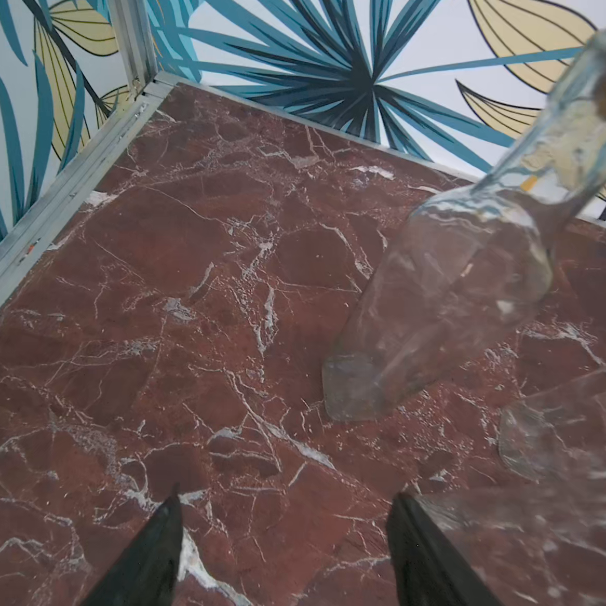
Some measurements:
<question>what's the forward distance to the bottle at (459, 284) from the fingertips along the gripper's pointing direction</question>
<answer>58 mm</answer>
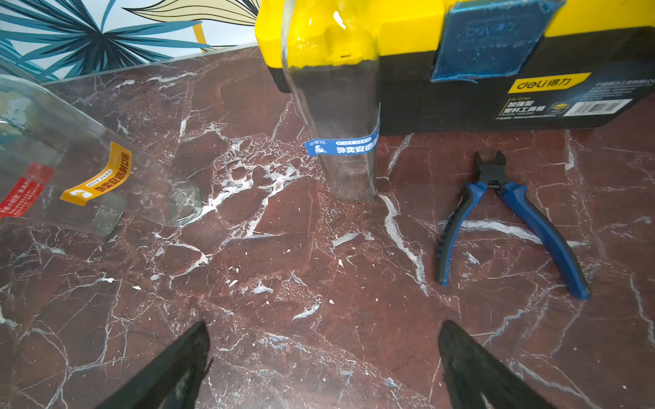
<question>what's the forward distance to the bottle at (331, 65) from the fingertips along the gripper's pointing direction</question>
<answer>76 mm</answer>
